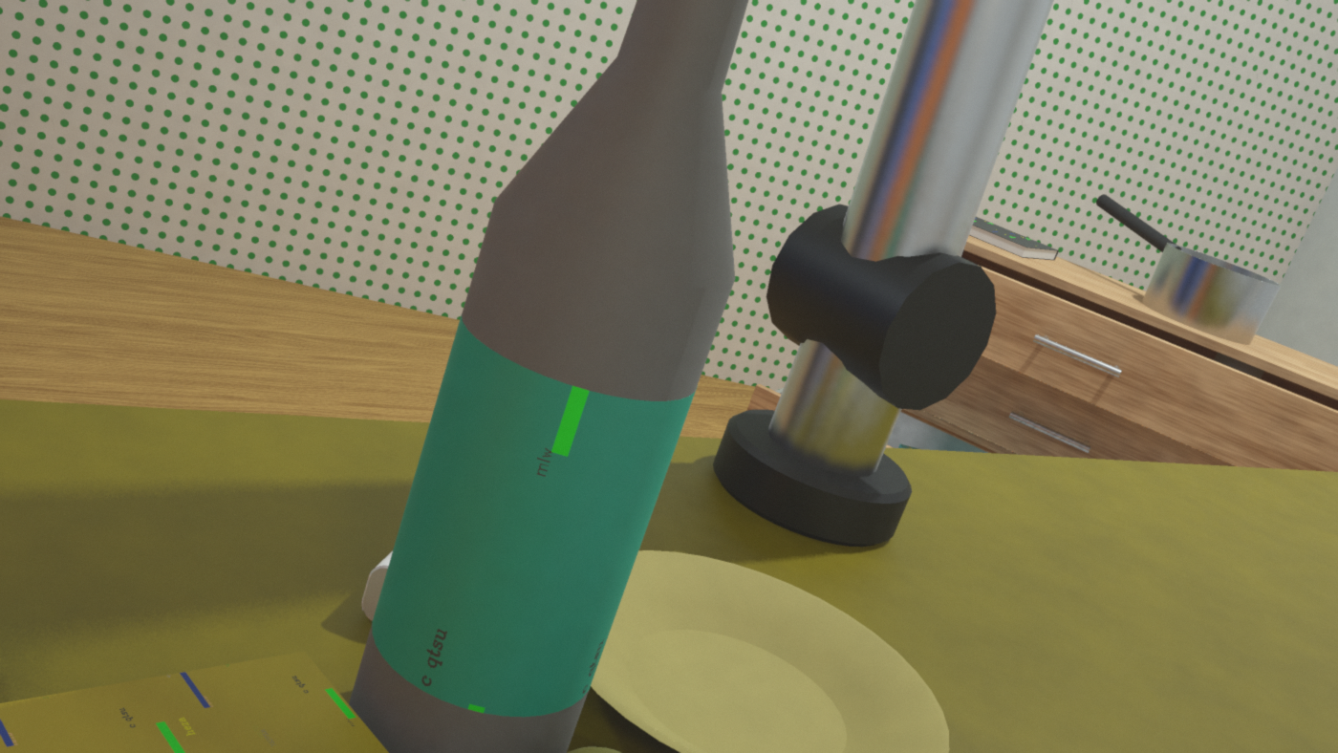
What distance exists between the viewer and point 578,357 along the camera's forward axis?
34.4 cm

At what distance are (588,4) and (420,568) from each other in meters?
2.575

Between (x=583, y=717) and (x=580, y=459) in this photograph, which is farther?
(x=583, y=717)

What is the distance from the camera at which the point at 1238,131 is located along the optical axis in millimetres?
3378

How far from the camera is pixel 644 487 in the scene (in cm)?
37.3

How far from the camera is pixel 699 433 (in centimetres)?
278.3

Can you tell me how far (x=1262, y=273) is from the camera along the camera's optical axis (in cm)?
358.4

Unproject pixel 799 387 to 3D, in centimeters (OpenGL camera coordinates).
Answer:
(7.6, -0.6, -71.7)

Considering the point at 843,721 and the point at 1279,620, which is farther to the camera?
the point at 1279,620

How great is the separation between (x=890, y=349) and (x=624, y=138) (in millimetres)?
352

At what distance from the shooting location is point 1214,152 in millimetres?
3383

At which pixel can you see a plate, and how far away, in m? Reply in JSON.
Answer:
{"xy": [756, 667], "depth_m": 0.536}

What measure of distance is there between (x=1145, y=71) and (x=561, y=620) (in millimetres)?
3249

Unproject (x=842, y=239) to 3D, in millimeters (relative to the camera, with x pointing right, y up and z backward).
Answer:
(98, 78, -699)

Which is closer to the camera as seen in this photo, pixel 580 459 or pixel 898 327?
pixel 580 459

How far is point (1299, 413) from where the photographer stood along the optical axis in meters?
1.608

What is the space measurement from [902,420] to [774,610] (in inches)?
59.12

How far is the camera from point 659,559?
0.565 meters
